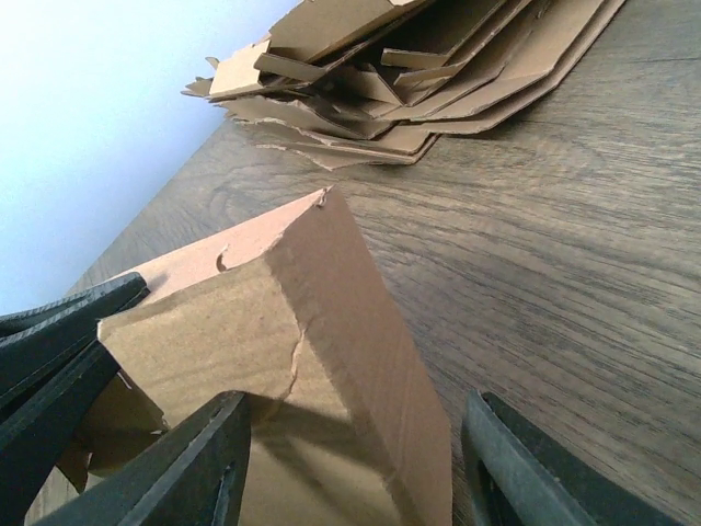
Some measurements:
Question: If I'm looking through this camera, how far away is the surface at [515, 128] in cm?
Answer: About 23.8 cm

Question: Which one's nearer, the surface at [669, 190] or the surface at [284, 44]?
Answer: The surface at [669, 190]

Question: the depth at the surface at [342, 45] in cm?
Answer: About 27.5 cm

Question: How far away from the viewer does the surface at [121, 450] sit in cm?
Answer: About 13.9 cm

